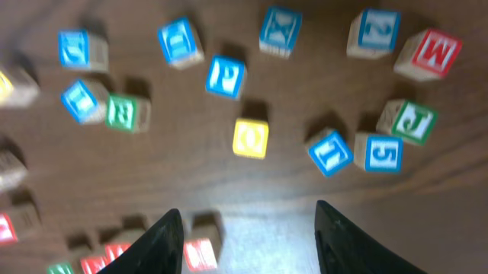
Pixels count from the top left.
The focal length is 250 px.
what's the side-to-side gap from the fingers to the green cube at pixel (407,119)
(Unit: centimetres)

right: 14.0

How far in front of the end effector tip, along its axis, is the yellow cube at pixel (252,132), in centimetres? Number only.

13.3

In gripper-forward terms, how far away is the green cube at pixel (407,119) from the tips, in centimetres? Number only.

12.5

